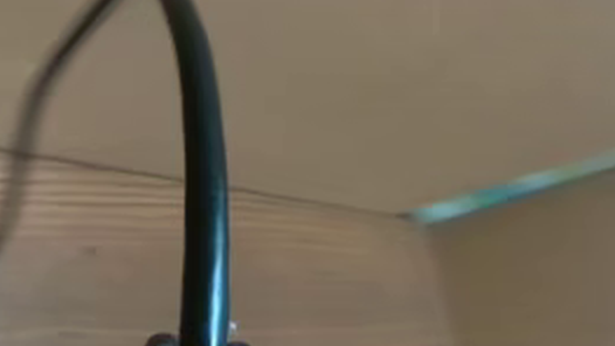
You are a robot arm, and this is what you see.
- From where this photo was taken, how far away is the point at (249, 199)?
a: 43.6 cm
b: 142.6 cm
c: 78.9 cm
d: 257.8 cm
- c
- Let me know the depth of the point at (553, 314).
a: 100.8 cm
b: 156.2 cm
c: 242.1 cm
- a
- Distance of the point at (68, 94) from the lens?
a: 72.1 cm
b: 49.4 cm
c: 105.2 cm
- b
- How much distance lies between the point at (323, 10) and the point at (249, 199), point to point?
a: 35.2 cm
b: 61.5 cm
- a
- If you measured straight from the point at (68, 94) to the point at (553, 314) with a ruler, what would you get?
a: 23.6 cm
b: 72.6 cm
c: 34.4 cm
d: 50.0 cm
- b
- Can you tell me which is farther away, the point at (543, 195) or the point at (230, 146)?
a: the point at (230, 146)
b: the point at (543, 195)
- b
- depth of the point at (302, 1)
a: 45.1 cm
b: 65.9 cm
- a
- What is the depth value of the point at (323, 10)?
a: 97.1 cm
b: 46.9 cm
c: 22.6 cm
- b
